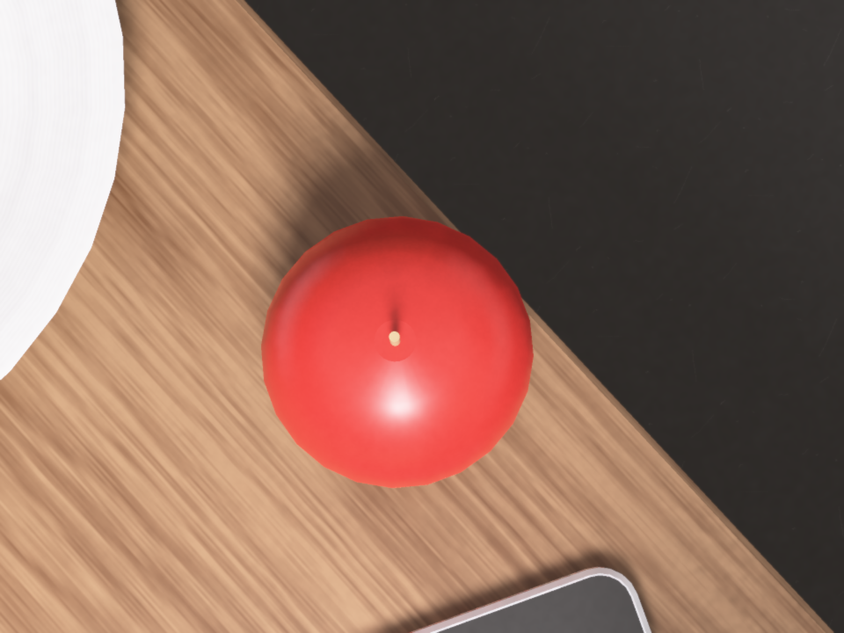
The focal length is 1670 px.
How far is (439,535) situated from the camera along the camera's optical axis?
0.46 meters

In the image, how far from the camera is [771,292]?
1380 mm

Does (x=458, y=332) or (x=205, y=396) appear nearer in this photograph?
(x=458, y=332)

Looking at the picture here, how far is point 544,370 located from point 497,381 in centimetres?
5.7

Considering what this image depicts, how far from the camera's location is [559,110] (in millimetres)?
1397

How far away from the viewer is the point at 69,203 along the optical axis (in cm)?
45.2

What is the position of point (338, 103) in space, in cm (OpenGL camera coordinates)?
(-2.4, 6.1, -47.7)

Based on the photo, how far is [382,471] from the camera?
41.6 centimetres

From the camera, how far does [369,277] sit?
16.04 inches

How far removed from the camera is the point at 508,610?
0.45m

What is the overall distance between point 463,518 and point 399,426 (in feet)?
0.22

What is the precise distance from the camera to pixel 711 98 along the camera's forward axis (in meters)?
1.40

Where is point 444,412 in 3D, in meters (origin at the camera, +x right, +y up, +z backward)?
(0.005, -0.023, -0.406)

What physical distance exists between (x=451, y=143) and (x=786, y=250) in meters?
0.29

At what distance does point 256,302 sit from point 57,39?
0.09 metres

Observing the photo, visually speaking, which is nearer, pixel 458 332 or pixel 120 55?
pixel 458 332

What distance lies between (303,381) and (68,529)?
97mm

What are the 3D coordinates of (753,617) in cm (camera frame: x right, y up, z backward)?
(9.1, -8.3, -45.9)

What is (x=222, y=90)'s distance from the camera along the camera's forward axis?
1.560 ft

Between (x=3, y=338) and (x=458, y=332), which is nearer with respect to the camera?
(x=458, y=332)

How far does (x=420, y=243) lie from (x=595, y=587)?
11.0 cm
